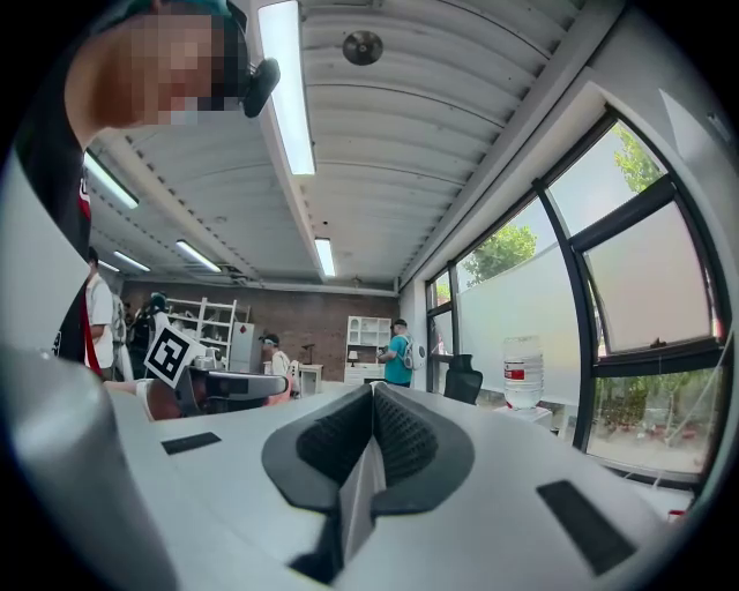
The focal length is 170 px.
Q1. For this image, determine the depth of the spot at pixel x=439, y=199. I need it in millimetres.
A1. 1951 millimetres

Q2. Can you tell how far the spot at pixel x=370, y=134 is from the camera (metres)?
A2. 1.24 metres

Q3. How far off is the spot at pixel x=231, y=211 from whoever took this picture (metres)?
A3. 2.11 metres

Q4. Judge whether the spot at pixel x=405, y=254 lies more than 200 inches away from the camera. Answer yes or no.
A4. No

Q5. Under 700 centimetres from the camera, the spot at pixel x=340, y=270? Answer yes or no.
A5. Yes

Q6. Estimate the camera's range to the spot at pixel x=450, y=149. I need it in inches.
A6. 51 inches

